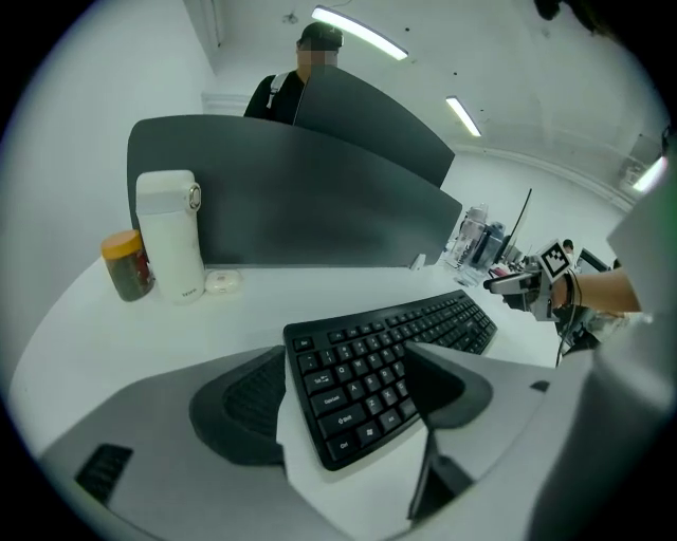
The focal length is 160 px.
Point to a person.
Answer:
(300, 75)

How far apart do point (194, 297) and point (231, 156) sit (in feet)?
0.688

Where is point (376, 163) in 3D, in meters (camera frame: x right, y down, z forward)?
(0.069, -0.200, 0.268)

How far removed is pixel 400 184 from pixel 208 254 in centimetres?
40.6

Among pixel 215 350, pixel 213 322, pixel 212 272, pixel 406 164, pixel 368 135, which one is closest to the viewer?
pixel 215 350

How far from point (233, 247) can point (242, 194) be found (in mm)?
94

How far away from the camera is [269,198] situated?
0.232 metres

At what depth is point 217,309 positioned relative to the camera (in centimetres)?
19.1

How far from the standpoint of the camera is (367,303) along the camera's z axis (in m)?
0.297

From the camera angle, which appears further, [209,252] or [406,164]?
[406,164]

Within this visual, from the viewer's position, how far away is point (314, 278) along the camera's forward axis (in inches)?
12.67

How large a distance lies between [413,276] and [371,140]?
16.44 inches

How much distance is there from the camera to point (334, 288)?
31.0 centimetres

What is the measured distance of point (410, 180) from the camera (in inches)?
12.57

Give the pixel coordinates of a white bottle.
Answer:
(172, 235)

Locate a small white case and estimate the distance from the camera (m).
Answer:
(222, 280), 0.212 m

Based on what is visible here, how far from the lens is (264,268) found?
30.2 centimetres

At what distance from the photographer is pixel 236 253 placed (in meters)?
0.257

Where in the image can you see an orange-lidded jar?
[125, 264]

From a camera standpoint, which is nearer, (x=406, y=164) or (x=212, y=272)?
(x=212, y=272)

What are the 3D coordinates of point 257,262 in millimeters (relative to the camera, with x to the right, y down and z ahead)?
(-158, -9, 285)

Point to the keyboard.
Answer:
[423,323]
